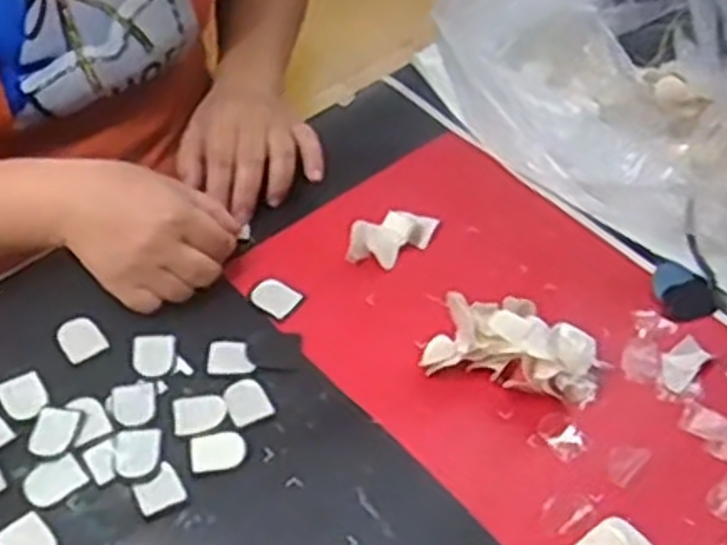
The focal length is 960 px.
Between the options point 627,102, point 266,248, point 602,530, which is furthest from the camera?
point 627,102

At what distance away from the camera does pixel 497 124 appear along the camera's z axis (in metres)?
0.706

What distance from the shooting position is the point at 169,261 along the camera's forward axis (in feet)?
1.944

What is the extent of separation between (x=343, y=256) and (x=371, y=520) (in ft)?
0.603

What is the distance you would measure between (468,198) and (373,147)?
9.9 cm

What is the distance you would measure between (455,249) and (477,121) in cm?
12.0

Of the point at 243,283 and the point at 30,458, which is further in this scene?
the point at 243,283

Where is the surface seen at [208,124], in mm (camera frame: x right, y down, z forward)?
(-109, -104, 678)

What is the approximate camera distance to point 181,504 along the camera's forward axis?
528mm

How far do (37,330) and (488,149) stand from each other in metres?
0.345

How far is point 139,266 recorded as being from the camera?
588 millimetres

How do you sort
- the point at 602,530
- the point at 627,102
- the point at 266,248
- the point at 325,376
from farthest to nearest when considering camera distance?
1. the point at 627,102
2. the point at 266,248
3. the point at 325,376
4. the point at 602,530

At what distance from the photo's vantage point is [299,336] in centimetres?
60.4

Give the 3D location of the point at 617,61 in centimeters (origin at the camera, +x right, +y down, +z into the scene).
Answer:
(19.3, -16.1, 71.9)

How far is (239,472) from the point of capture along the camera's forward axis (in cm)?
54.2

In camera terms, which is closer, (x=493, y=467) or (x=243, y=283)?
(x=493, y=467)

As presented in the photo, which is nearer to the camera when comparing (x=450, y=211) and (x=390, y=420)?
(x=390, y=420)

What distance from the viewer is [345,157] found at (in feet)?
2.456

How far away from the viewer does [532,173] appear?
27.36 inches

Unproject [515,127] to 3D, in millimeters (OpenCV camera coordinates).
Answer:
(110, -105, 690)

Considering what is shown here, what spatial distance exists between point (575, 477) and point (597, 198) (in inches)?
7.81

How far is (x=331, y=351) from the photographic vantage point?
59.5 cm

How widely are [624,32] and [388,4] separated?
3.413 ft
